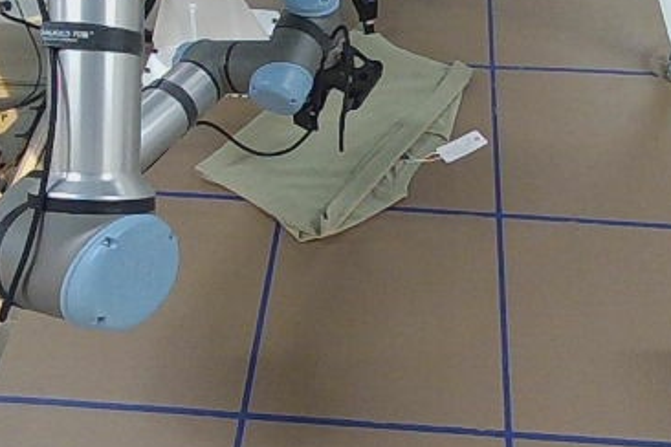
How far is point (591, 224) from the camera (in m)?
1.225
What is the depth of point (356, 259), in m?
1.177
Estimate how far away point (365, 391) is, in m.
1.042
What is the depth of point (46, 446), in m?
0.993
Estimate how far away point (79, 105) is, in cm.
61.4
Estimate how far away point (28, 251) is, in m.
0.633
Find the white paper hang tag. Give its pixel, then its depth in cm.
(462, 145), 133.0 cm
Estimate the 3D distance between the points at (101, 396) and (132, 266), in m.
0.496
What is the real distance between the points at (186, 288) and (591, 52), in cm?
99.9
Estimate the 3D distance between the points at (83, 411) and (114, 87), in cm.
60.5
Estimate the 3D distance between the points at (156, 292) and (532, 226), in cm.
74.9
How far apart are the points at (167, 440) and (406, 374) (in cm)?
36.9
